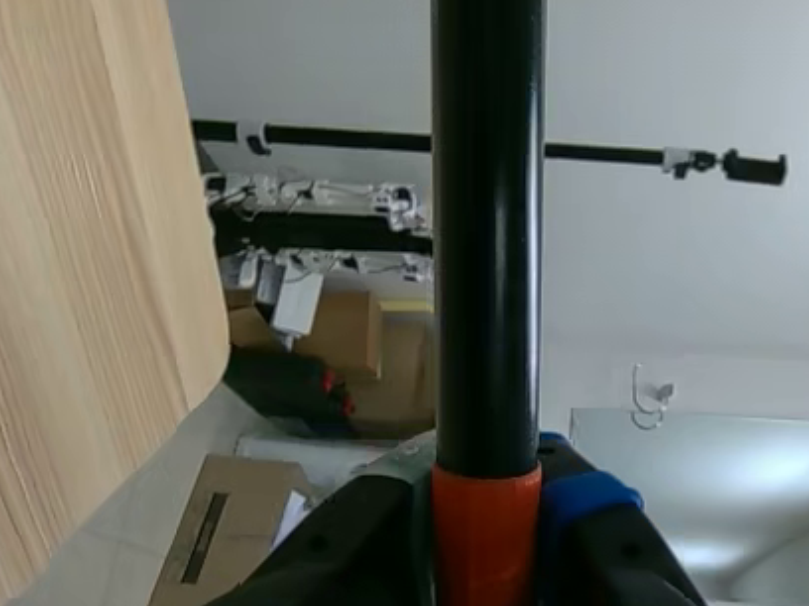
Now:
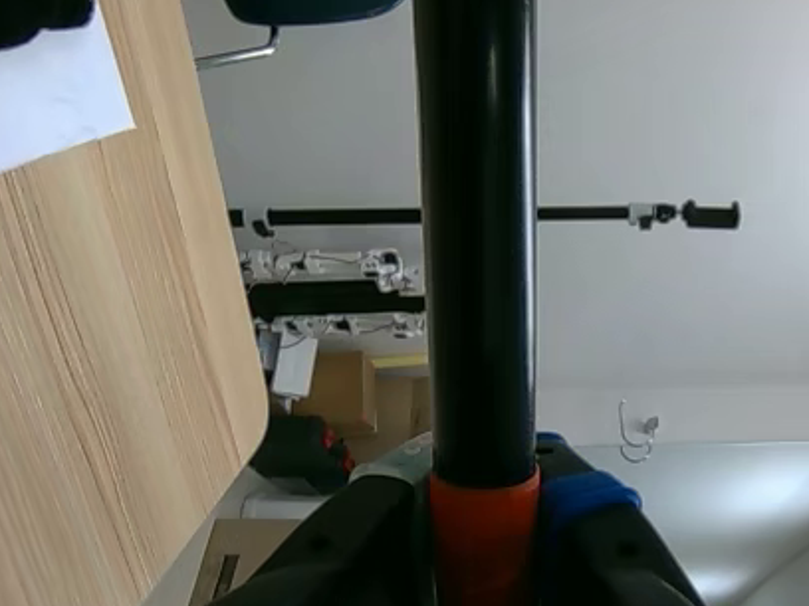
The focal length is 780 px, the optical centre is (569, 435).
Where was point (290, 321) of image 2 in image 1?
[295, 254]
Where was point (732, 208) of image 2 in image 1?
[779, 162]
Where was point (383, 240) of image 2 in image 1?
[396, 171]
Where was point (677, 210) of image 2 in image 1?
[717, 159]
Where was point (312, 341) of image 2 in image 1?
[317, 277]
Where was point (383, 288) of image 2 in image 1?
[394, 225]
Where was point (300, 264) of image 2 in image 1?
[307, 193]
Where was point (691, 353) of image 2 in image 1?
[713, 320]
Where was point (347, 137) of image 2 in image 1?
[365, 57]
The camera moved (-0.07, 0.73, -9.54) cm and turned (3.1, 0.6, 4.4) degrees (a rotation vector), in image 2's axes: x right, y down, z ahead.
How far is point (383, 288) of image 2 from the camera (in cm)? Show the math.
Same point in image 1: (394, 225)
Lens distortion: small
Corrected for the turn = (394, 225) rotated by (-3.1, -0.6, -4.4) degrees = (374, 283)
Parallax in x = 374 - 383 = -9 px, too small to triangulate
Estimated depth: about 180.8 cm
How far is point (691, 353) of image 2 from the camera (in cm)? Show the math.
Same point in image 1: (713, 320)
Lens distortion: small
Corrected for the turn = (713, 320) rotated by (-3.1, -0.6, -4.4) degrees = (696, 353)
Parallax in x = 696 - 691 = 5 px, too small to triangulate
Estimated depth: about 250.9 cm
